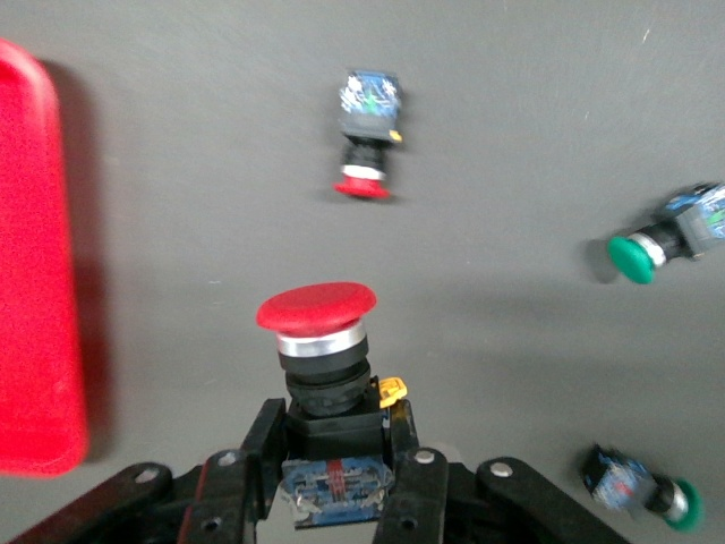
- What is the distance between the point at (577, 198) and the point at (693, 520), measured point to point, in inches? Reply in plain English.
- Between the point at (577, 198) and the point at (693, 520), the distance is 10.3 inches.
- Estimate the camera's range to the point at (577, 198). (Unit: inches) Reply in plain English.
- The point at (577, 198) lies at roughly 12.1 inches from the camera.
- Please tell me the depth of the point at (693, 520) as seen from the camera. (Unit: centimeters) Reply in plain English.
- Seen from the camera, the point at (693, 520) lies at a depth of 33.2 centimeters.
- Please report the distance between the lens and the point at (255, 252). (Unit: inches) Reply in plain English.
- The z-distance from the camera to the point at (255, 252) is 12.9 inches.
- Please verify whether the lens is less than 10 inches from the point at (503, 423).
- no
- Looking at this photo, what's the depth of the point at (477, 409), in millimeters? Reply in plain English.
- Seen from the camera, the point at (477, 409) lies at a depth of 348 millimeters.
